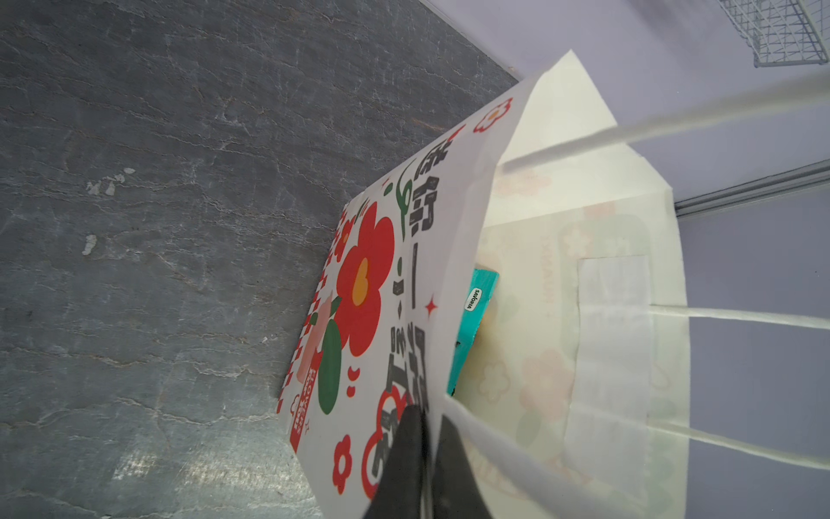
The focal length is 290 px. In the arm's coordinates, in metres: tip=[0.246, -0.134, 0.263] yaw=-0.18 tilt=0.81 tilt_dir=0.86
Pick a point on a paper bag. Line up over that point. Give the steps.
Paper bag: pixel (422, 229)
Spot straight below the gripper: (418, 424)
Error right in the picture ≈ 0.008 m
Error up in the picture ≈ 0.064 m
Picture right, in the arm's axes = (cos(yaw), sin(yaw)) = (cos(-0.18), sin(-0.18)) = (0.984, -0.179)
Picture up, in the arm's axes = (-sin(yaw), cos(yaw)) = (0.179, 0.984)
Move = error right · picture right + error up · picture up = 0.008 · (0.984, -0.179) + 0.064 · (0.179, 0.984) = (0.019, 0.062) m
Target = tip + move = (0.246, -0.134) + (0.019, 0.062) = (0.265, -0.072) m
Length of the move = √(0.019² + 0.062²) = 0.065 m
Lined up to begin with (within 0.02 m)? 0.065 ≥ 0.02, so no
